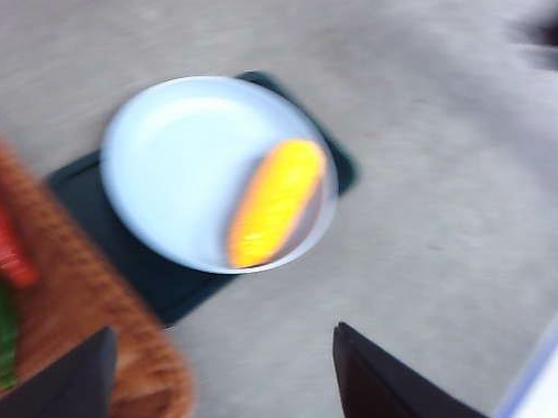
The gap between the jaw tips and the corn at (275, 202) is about 30.4 centimeters.
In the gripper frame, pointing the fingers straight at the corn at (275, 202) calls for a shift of 4.1 centimeters right and 6.3 centimeters down.
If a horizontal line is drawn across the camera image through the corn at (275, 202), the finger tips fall below it.
